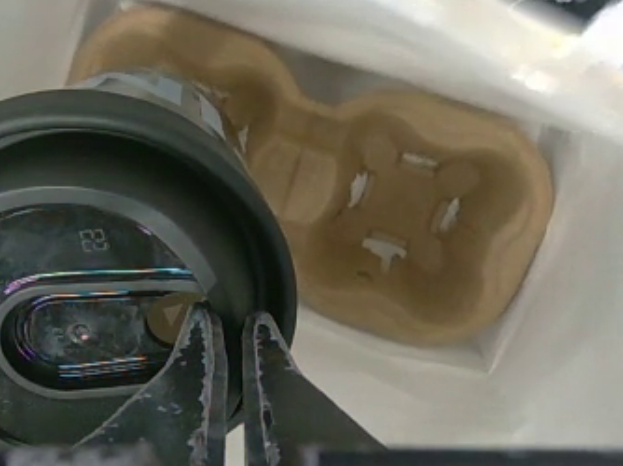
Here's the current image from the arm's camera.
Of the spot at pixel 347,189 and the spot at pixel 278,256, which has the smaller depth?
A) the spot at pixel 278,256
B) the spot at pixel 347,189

A

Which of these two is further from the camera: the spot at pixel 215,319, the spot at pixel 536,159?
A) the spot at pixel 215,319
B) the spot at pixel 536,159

B

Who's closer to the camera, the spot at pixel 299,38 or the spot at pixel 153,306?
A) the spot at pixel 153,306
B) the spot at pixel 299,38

A

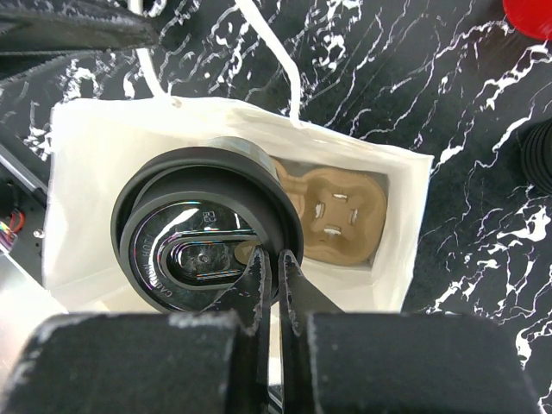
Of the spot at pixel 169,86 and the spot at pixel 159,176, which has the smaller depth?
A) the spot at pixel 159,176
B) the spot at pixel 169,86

A

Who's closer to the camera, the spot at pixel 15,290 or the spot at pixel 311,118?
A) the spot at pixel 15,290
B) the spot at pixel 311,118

B

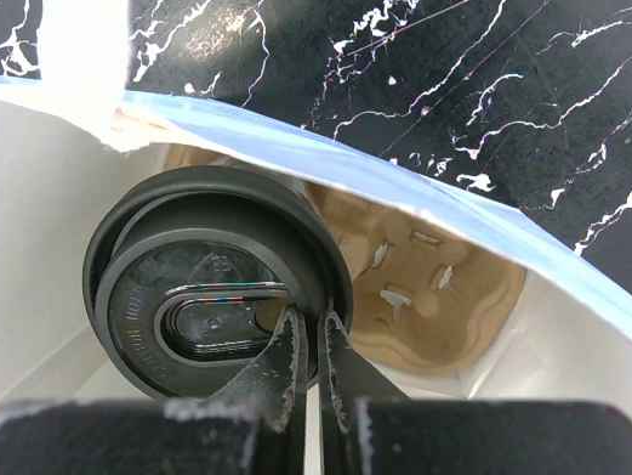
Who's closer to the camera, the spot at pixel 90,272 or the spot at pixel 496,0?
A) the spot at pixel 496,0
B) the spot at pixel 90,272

B

